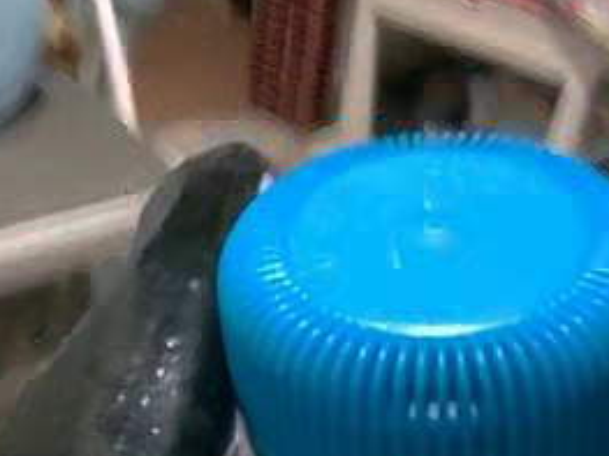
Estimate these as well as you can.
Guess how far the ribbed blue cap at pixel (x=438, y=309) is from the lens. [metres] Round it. 0.06m
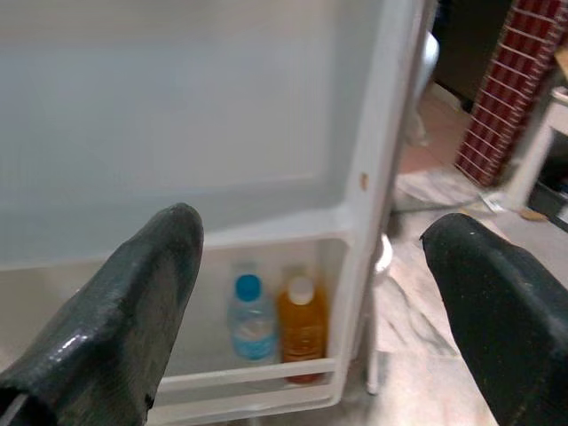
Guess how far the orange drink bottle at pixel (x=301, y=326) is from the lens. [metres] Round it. 0.44m
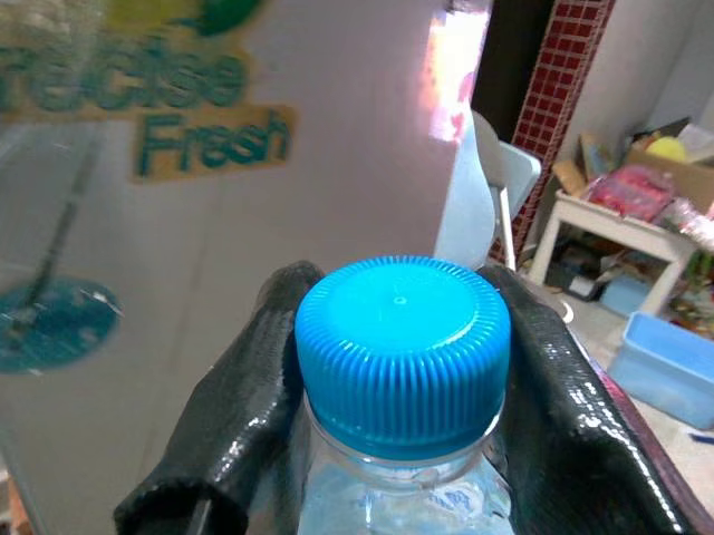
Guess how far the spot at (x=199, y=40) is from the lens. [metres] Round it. 0.26m
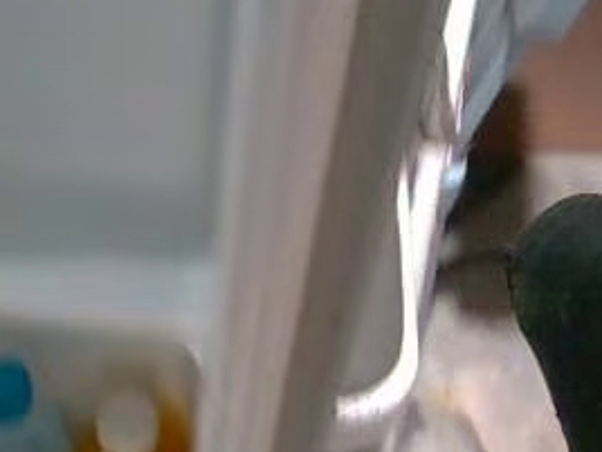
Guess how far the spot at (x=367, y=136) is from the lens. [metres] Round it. 0.32m
